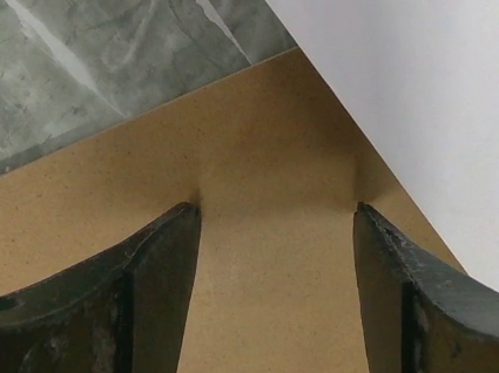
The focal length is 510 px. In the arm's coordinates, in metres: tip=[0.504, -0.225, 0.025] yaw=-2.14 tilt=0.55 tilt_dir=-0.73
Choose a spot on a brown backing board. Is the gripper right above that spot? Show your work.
Brown backing board: at (256, 149)
Spot straight below the gripper: (272, 200)
Gap right in the picture ≈ -0.005 m
Gap up in the picture ≈ 0.017 m
Picture right, in the arm's axes = (cos(yaw), sin(yaw)) = (cos(-2.14), sin(-2.14)) = (-0.539, -0.842)
Picture up, in the arm's axes = (-sin(yaw), cos(yaw)) = (0.842, -0.539)
Move = gap right * picture right + gap up * picture up = -0.005 * (-0.539, -0.842) + 0.017 * (0.842, -0.539) = (0.017, -0.005) m
Target = tip + move = (0.504, -0.225) + (0.017, -0.005) = (0.521, -0.230) m
Length of the move = sqrt(0.017^2 + (-0.005)^2) = 0.018 m
Lined up (within 0.02 m)? 0.018 < 0.02, so yes
